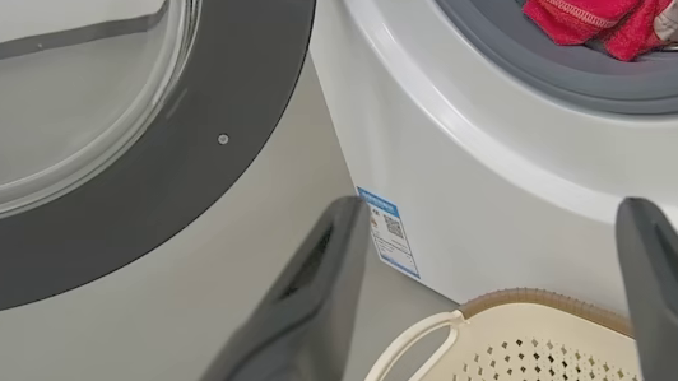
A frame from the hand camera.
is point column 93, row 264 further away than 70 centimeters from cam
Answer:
No.
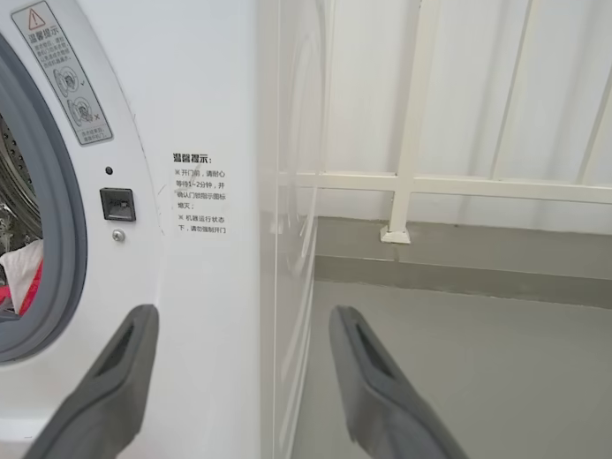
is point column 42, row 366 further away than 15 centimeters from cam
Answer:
Yes.
